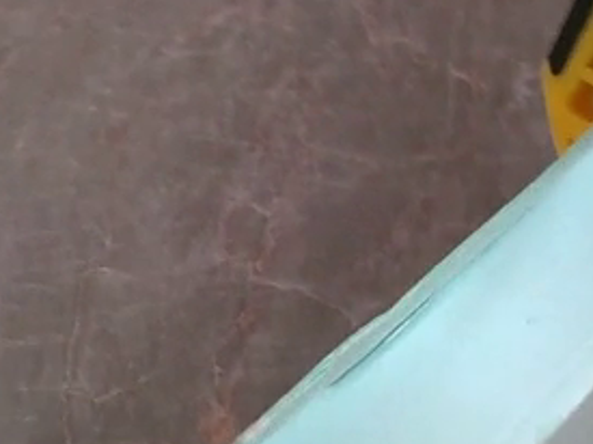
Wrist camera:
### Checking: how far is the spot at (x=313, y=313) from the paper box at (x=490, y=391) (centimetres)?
They're about 14.2 centimetres apart.

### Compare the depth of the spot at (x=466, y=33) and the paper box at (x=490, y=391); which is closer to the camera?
Going with the paper box at (x=490, y=391).

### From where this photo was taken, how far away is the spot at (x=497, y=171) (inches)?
Looks like 13.6 inches.

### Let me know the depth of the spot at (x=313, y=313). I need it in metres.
That's 0.308 metres.

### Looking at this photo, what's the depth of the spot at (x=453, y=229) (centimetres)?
Around 32.8 centimetres.

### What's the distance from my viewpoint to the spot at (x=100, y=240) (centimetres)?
Maybe 33.5 centimetres.

